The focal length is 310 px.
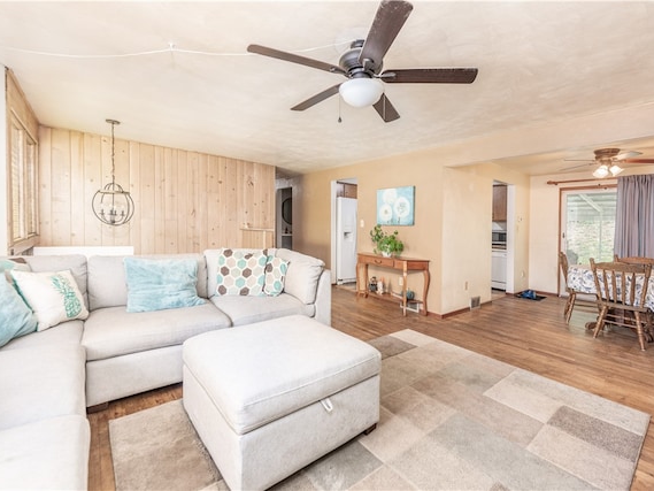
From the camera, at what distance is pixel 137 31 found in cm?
181

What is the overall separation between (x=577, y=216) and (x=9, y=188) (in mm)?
7257

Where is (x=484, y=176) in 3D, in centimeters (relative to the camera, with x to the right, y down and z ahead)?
(238, -104, 464)

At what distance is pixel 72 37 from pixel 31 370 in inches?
73.3

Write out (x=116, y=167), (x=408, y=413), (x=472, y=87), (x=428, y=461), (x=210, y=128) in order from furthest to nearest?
(x=116, y=167)
(x=210, y=128)
(x=472, y=87)
(x=408, y=413)
(x=428, y=461)

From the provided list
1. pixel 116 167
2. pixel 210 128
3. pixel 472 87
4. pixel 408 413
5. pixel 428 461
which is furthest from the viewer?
pixel 116 167

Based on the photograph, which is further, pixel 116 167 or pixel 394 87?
pixel 116 167

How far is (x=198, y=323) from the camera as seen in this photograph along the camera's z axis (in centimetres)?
223

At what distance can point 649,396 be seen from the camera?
212 centimetres

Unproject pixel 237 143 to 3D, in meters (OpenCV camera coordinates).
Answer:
(-1.18, -1.36, 4.17)

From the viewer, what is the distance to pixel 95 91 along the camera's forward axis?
2.69 metres

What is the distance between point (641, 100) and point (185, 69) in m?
3.54

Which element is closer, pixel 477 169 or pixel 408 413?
pixel 408 413

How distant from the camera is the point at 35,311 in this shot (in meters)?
1.91

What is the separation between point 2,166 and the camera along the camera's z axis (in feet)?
7.52

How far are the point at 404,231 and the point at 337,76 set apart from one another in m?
2.75

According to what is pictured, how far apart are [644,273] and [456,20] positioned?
122 inches

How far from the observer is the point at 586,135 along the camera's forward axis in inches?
110

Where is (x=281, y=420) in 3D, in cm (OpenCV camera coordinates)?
(-19, 74, 133)

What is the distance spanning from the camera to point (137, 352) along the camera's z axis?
2.03 meters

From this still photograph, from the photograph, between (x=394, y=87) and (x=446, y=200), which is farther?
(x=446, y=200)

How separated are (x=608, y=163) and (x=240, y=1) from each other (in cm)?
423

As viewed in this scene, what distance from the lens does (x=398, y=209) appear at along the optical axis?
4588 mm
